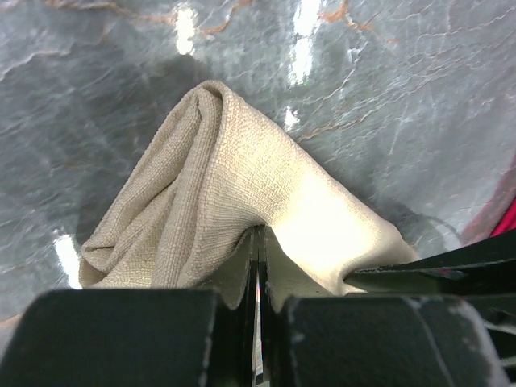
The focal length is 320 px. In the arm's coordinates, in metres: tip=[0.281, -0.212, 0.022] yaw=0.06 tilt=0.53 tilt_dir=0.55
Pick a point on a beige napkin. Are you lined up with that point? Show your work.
Beige napkin: pixel (219, 172)
Where the gripper would land: (245, 215)
Gap right in the image ≈ -0.018 m
Gap up in the image ≈ 0.043 m
Image right, in the arm's axes = (cos(yaw), sin(yaw)) = (cos(0.06), sin(0.06)) = (0.998, 0.060)
Image up, in the arm's axes = (-sin(yaw), cos(yaw)) = (-0.060, 0.998)
Move = gap right * image right + gap up * image up = -0.018 * (0.998, 0.060) + 0.043 * (-0.060, 0.998) = (-0.021, 0.042) m
New position = tip + move = (0.281, -0.212) + (-0.021, 0.042) = (0.260, -0.170) m
Distance to move = sqrt((-0.021)^2 + 0.042^2) = 0.047 m
Lined up (within 0.02 m)? 0.047 >= 0.02, so no
